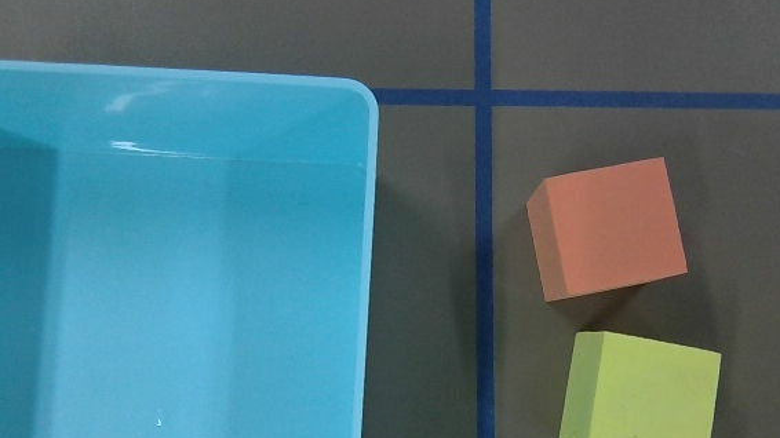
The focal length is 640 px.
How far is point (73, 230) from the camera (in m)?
0.36
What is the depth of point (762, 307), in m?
0.38
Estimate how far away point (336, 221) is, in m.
0.37
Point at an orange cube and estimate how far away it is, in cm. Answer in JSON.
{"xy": [604, 227], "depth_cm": 32.2}
